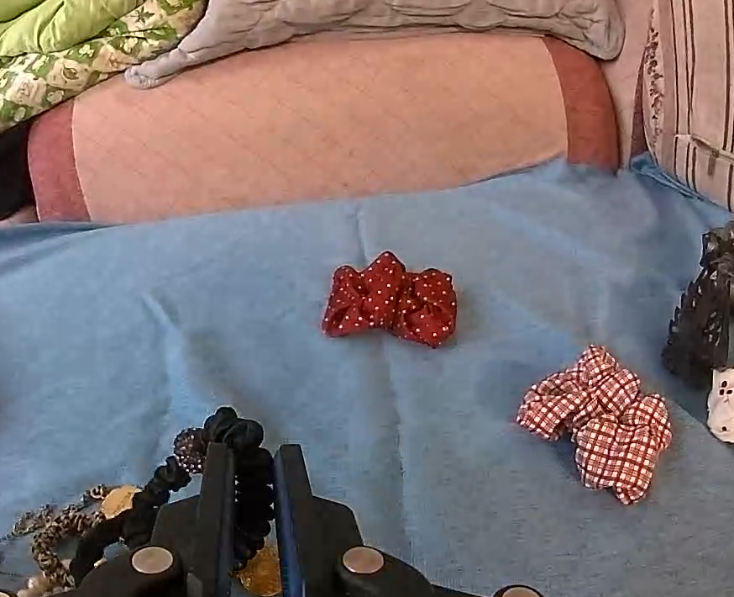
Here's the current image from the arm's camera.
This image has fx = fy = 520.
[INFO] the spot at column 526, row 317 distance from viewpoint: 14.1 in
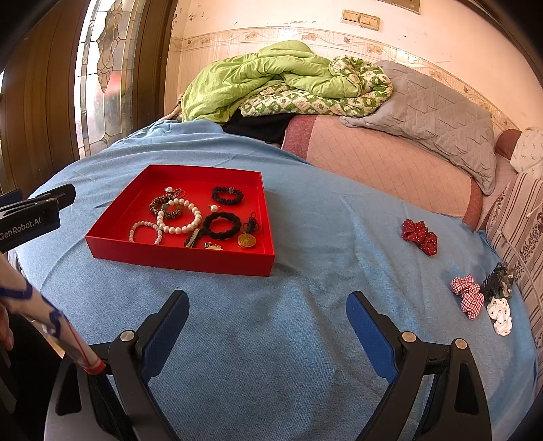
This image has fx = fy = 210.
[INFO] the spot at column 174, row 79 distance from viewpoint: 36.6 in
